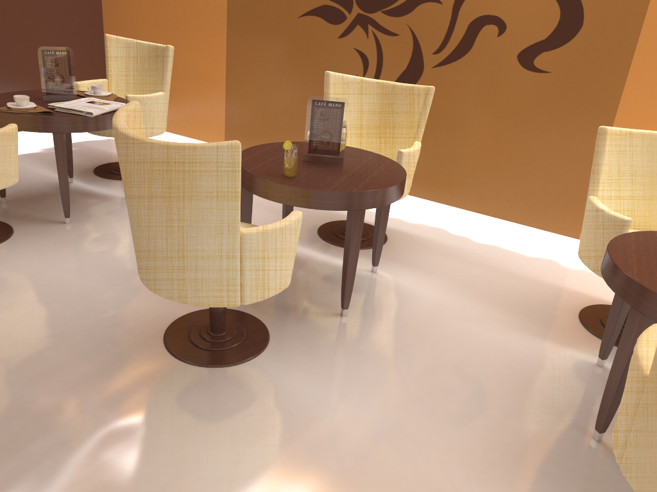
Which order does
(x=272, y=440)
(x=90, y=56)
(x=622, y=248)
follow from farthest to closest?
(x=90, y=56), (x=622, y=248), (x=272, y=440)

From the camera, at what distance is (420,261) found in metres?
3.58

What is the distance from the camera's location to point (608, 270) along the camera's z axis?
2.14 meters

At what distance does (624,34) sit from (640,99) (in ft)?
1.32

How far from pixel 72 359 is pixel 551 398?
2.03 m

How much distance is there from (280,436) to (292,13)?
3.46 meters

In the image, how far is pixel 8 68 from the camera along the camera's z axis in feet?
15.8

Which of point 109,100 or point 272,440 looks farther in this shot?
point 109,100

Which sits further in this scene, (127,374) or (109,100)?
(109,100)

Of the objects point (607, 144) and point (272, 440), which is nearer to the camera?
point (272, 440)

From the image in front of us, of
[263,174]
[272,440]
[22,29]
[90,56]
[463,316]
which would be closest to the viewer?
[272,440]

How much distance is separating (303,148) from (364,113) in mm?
845

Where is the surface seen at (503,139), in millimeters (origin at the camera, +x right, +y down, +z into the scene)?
(1215, -740, 3939)

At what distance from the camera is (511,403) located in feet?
7.78

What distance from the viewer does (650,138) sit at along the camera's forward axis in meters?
2.96

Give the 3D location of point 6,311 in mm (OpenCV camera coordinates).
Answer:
(-1498, 305, 2643)

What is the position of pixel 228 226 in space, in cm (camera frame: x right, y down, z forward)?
(-35, -7, 200)

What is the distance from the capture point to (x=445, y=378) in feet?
8.16

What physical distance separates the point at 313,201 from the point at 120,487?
4.48ft

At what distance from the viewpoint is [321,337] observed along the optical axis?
2.69 meters

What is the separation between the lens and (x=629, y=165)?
2.99 metres

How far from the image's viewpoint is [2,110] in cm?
332

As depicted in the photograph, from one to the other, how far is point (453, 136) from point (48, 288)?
2.81 m
